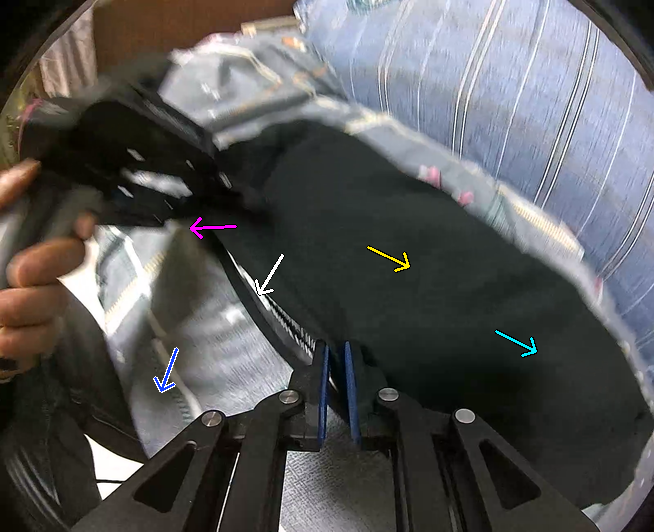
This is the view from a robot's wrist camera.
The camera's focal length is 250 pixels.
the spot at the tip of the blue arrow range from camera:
5.1 inches
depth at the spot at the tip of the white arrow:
6.1 inches
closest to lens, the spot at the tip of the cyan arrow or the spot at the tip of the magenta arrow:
The spot at the tip of the cyan arrow
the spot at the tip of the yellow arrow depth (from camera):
6.0 inches
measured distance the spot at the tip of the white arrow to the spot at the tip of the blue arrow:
3.9 inches
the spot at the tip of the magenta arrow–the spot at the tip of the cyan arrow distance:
10.9 inches
